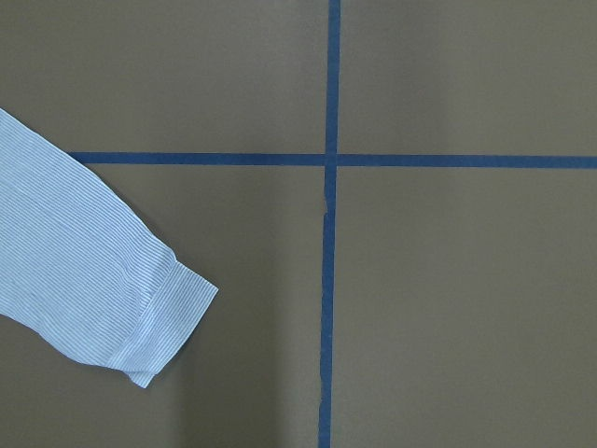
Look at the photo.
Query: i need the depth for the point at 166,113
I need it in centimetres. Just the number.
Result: 37.1
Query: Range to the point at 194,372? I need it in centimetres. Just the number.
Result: 36.5
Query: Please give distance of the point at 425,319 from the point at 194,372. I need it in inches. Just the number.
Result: 7.8
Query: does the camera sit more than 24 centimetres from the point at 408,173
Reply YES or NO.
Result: YES.
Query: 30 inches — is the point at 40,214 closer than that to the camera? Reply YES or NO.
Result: YES.
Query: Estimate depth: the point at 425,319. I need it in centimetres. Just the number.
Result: 35.3
